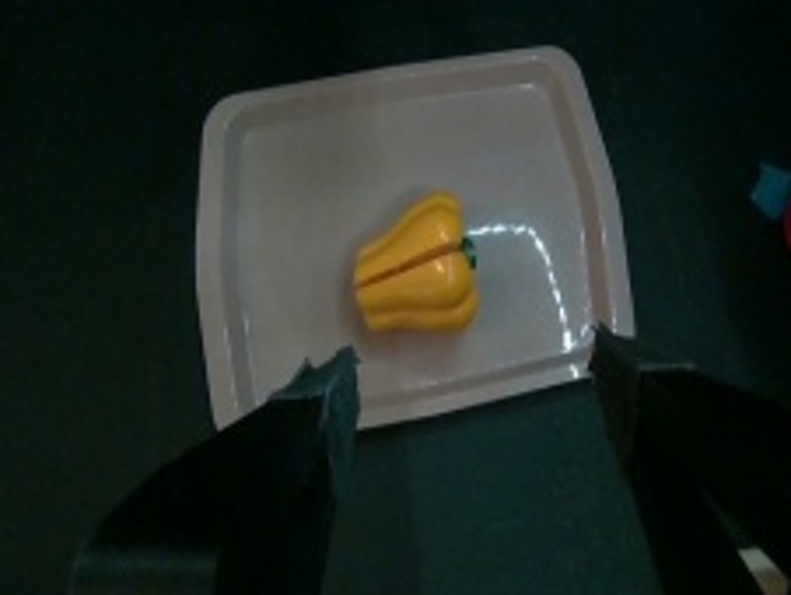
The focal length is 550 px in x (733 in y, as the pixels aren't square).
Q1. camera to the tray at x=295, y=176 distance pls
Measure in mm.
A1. I'd estimate 308 millimeters.

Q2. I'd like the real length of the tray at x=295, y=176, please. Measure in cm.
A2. Best guess, 22.8 centimeters.

